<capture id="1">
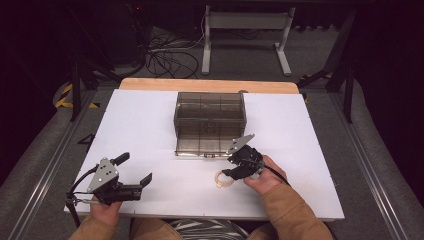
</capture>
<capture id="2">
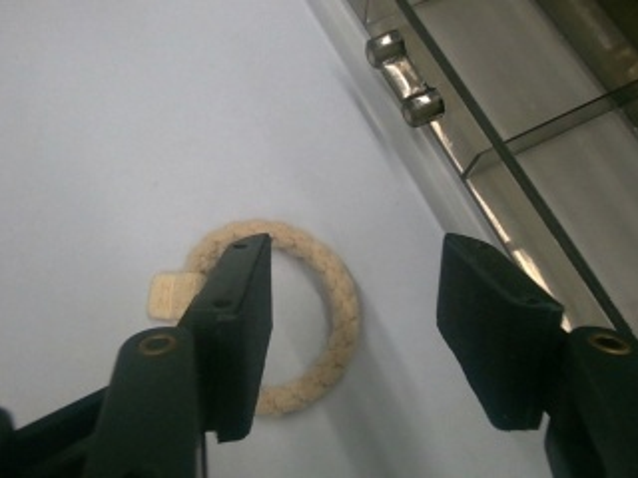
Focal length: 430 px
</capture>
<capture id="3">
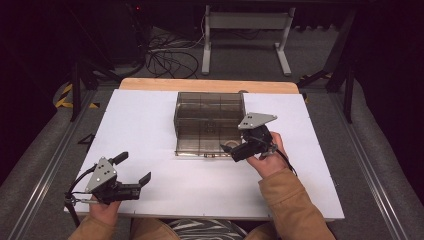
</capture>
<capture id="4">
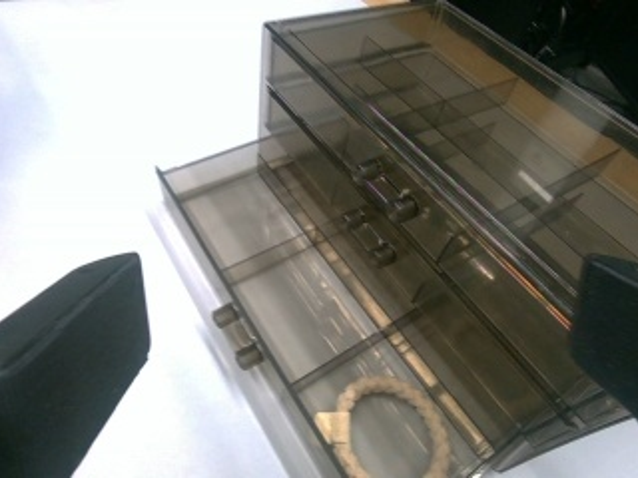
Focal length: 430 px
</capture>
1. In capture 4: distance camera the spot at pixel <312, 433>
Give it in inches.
Close to 7.2 in.
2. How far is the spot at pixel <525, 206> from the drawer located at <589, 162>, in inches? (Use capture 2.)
2.0 in or so.
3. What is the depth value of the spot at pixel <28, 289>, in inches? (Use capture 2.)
The camera is 5.2 in from the spot at pixel <28, 289>.
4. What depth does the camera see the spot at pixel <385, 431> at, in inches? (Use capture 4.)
Close to 8.2 in.
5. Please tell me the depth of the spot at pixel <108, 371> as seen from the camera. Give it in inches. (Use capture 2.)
About 4.9 in from the camera.
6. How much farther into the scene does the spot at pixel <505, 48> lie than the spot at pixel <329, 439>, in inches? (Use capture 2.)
The spot at pixel <505, 48> is 1.6 in farther back.
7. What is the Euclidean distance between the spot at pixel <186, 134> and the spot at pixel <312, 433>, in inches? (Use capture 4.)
I'd say 9.3 in.
